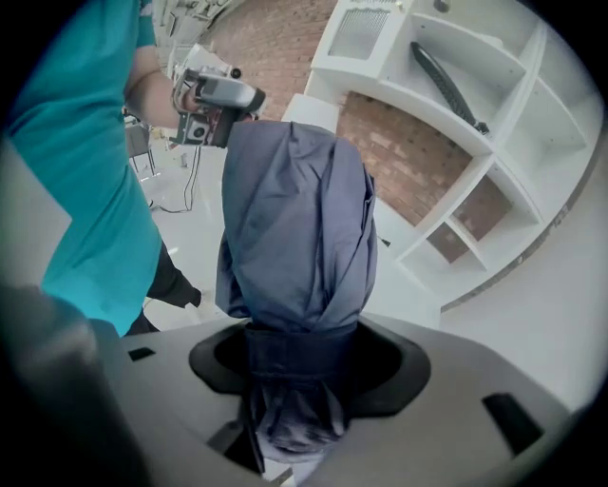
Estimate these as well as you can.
Q: What is the depth value of the folded dark blue umbrella @ (294, 214)? I need it in inches. Format: JSON
A: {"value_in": 3.0}
Q: the surface at (403, 176) vs the surface at (309, 138), which is further away
Format: JSON
A: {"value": "surface at (403, 176)"}
Q: In this image, is the surface at (257, 274) over 1.2 in away from the camera? Format: JSON
A: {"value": true}
Q: How far into the scene is the surface at (336, 336), counting from the camera? I need it in inches. Format: JSON
A: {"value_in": 3.0}
Q: What's the range from the camera to the surface at (332, 286)? I need it in inches. Format: JSON
A: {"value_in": 3.1}
